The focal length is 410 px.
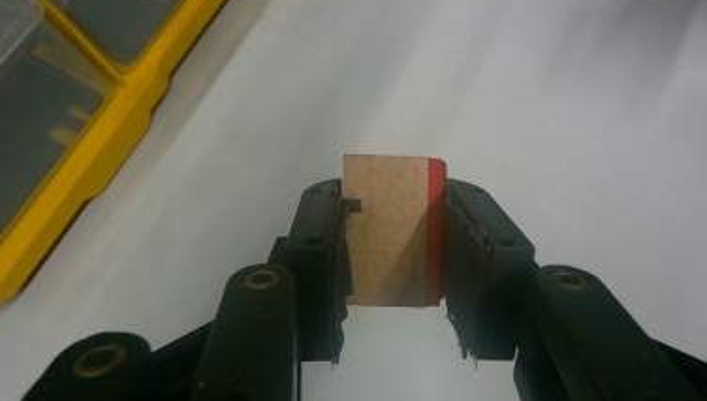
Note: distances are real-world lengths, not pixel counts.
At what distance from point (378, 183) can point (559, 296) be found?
4.0 cm

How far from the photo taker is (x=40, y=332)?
21.7 centimetres

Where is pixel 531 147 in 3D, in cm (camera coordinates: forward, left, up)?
(24.2, -10.6, 3.1)

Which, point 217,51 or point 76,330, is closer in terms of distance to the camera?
point 76,330

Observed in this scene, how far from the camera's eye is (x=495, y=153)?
0.242 meters

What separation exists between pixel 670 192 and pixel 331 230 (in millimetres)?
244

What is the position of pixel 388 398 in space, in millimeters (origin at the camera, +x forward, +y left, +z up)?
(205, -18, -100)

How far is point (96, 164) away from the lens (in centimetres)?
22.4

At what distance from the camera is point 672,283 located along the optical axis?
21.7 cm

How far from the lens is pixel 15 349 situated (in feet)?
0.705

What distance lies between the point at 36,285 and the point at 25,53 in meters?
0.126

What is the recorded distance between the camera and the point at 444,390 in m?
0.205

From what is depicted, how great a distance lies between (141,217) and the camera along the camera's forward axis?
0.235 m

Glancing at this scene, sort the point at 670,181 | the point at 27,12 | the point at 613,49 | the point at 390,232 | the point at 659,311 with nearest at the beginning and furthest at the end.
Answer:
1. the point at 390,232
2. the point at 27,12
3. the point at 659,311
4. the point at 670,181
5. the point at 613,49

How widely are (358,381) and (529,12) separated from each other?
0.835 ft

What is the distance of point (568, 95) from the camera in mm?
253

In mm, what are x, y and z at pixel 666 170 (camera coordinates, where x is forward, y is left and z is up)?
(236, -183, 18)

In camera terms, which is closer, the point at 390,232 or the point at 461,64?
the point at 390,232

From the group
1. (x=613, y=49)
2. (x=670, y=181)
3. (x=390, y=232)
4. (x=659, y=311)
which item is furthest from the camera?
(x=613, y=49)

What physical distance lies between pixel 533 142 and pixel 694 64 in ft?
0.395

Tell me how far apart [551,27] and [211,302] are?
10.69 inches

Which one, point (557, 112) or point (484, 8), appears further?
point (484, 8)

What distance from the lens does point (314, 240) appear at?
71 mm
